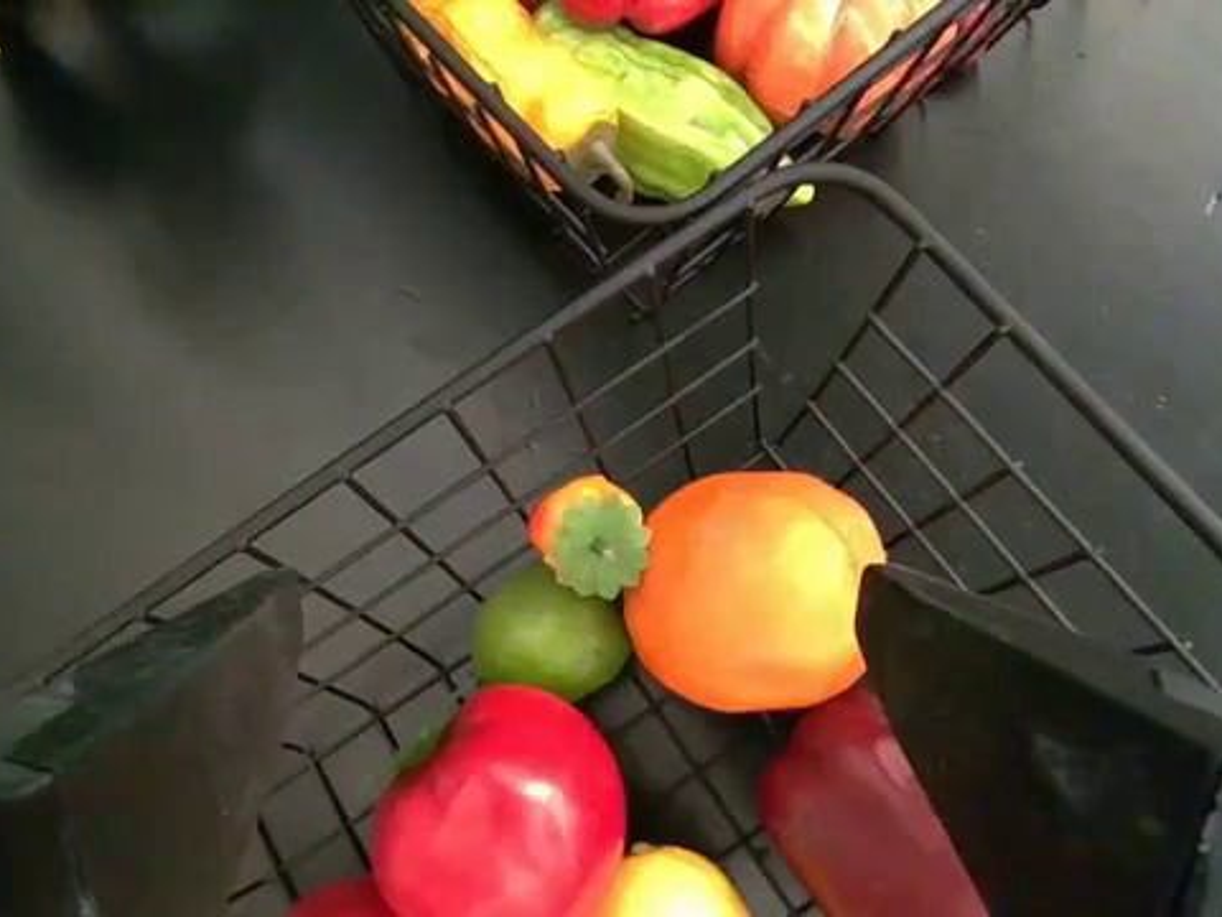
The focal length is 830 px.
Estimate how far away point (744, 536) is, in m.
0.227
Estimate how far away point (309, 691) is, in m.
0.306
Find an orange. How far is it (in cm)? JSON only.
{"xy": [765, 543], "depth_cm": 22.5}
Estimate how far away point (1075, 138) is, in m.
0.315
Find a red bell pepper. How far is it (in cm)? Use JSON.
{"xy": [849, 813], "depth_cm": 21.6}
